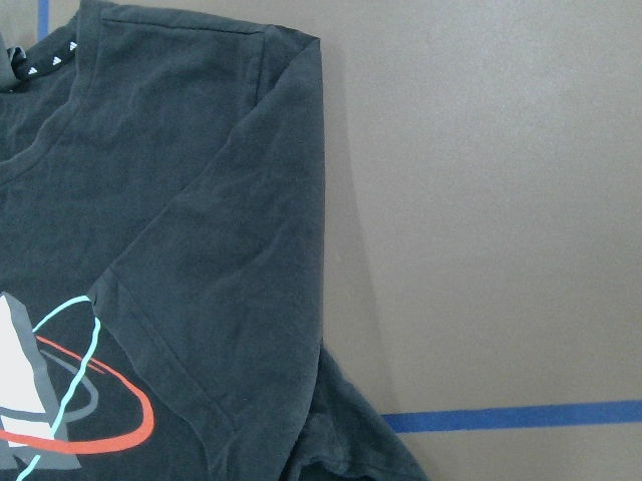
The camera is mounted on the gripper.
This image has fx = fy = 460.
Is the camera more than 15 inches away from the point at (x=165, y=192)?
Nope
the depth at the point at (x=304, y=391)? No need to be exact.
10 inches
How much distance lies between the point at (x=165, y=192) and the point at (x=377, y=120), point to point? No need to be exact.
5 inches
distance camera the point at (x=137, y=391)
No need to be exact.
11 inches
